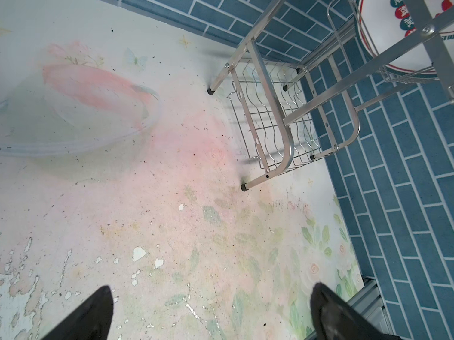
<question>If you stood opposite the camera facing the lens, which side is the edge-on teal-banded plate near 379,1 on, right or left?</question>
<answer>Left.</answer>
<question>If the edge-on teal-banded plate near 379,1 were pushed to the left in the image, would it end up nearer the photo's centre?</question>
<answer>Yes.</answer>
